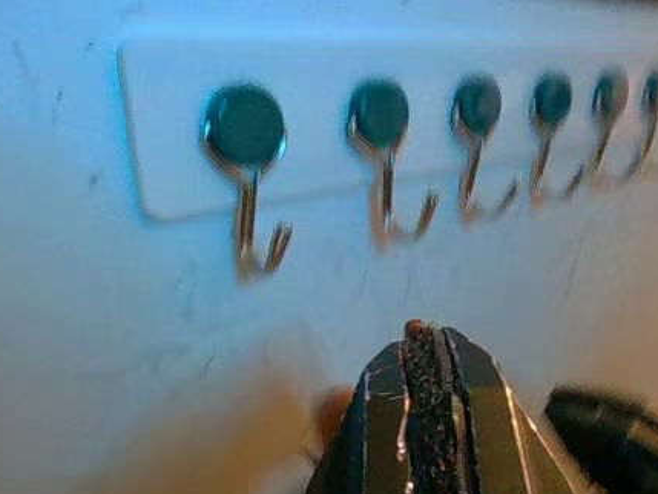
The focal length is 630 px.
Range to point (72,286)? 131mm
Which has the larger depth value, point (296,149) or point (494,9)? point (494,9)
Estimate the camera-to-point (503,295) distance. 230mm
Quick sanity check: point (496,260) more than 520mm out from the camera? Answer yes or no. no
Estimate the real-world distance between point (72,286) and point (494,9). 150mm
